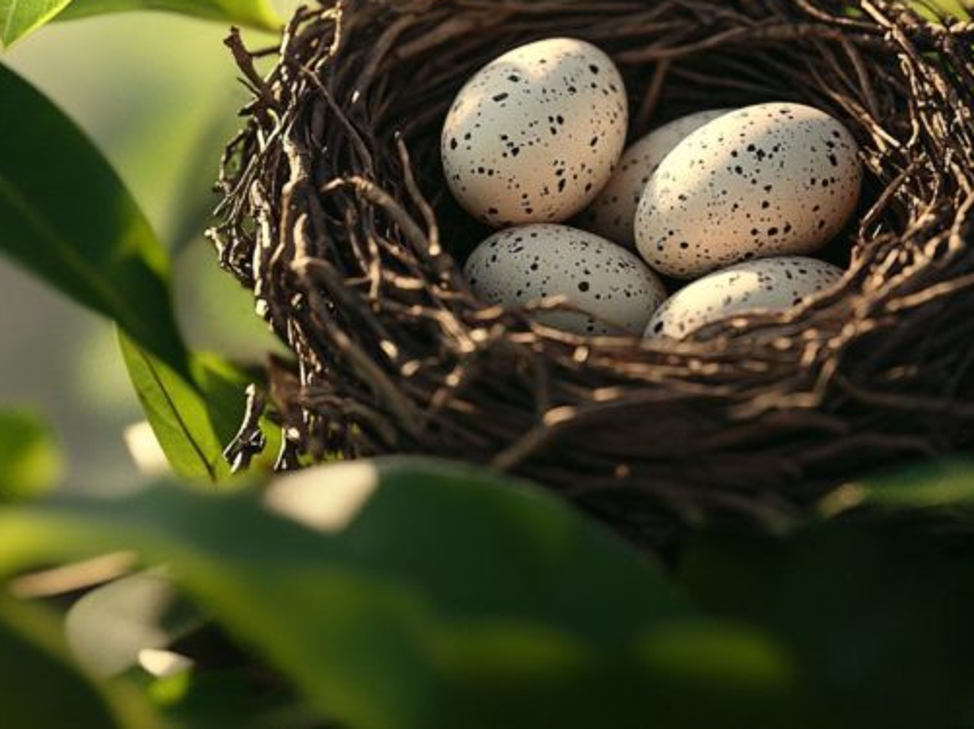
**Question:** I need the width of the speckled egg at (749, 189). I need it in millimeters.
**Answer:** 19 millimetres

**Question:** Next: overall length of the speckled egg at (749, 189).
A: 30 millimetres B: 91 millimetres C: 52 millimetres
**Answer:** A: 30 millimetres

